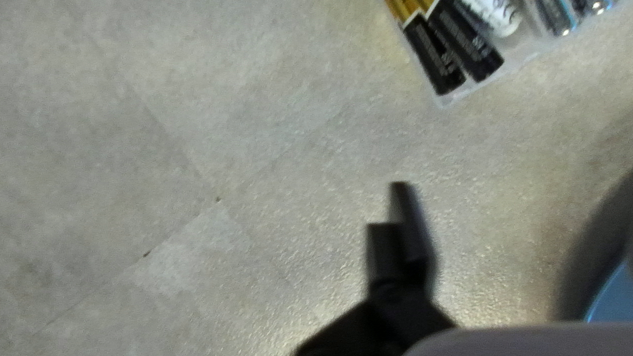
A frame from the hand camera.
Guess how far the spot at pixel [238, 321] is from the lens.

Around 291 millimetres.

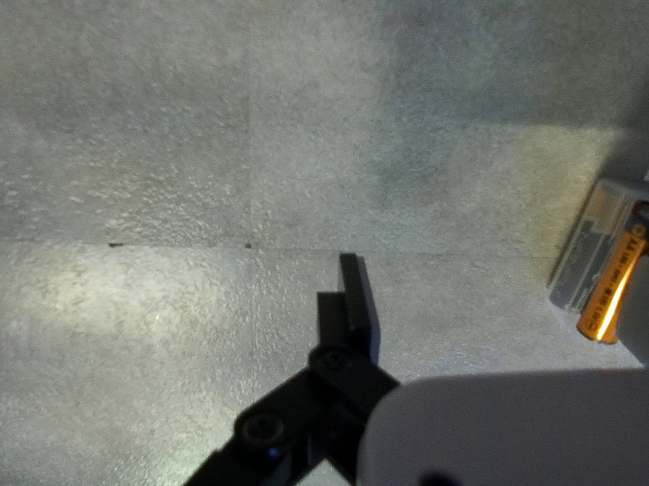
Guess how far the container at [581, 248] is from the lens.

Around 181 millimetres.

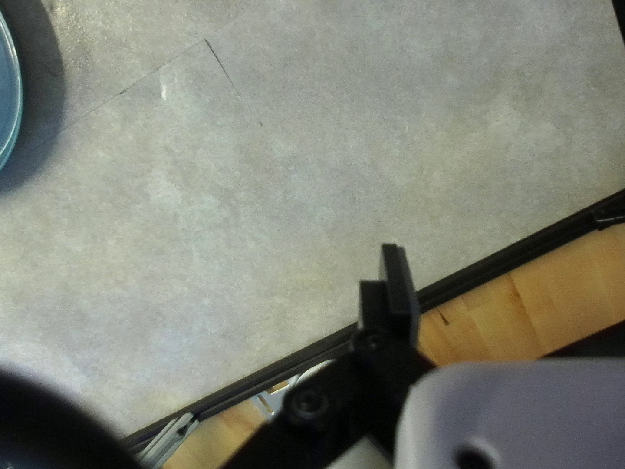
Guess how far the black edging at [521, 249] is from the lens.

Around 443 millimetres.

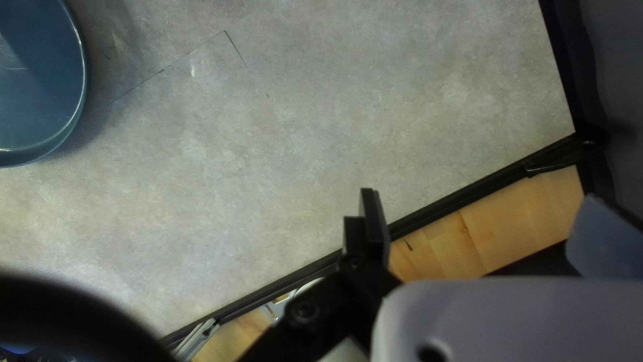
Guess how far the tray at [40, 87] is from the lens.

Around 385 millimetres.

